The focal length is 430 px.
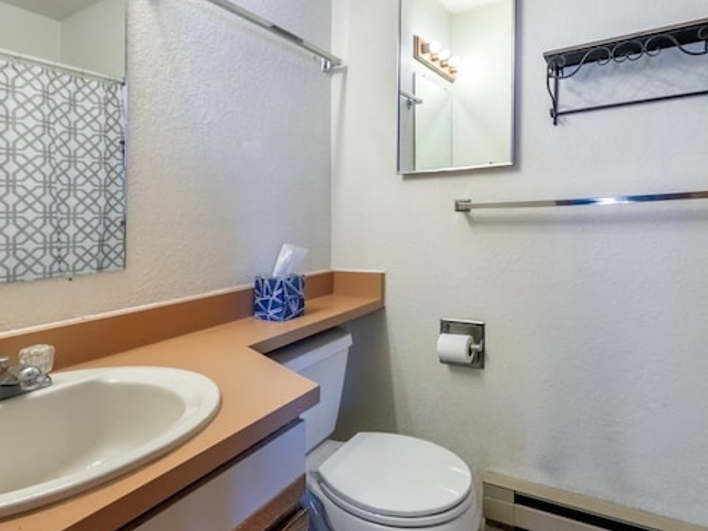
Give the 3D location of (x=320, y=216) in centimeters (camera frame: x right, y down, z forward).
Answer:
(-13, -20, 171)

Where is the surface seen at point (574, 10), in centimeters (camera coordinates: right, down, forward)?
(67, -78, 129)

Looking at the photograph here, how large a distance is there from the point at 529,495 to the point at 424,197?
3.41 ft

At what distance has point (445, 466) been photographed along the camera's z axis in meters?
1.17

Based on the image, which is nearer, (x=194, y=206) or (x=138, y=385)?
(x=138, y=385)

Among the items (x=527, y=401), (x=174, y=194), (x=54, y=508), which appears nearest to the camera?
(x=54, y=508)

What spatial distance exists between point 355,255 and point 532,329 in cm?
70

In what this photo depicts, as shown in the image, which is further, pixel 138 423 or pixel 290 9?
pixel 290 9

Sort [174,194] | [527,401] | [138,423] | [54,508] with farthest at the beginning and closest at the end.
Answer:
[527,401] → [174,194] → [138,423] → [54,508]

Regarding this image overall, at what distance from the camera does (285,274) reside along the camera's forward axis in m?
1.37

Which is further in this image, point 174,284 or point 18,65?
point 174,284

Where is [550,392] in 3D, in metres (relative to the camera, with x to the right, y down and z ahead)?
(0.63, 0.40, 1.37)

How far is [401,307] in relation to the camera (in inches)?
63.9

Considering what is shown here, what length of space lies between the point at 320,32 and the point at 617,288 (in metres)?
1.40

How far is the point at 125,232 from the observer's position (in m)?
1.07

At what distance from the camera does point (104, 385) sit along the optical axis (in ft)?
2.75

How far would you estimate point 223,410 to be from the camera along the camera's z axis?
2.39 ft

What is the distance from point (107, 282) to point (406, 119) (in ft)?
3.65

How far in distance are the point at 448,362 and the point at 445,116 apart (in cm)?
87

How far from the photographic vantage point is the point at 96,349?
985 mm

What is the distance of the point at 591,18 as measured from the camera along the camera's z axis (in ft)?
4.17

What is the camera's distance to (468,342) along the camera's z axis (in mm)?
1431

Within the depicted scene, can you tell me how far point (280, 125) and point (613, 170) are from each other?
1.07 meters
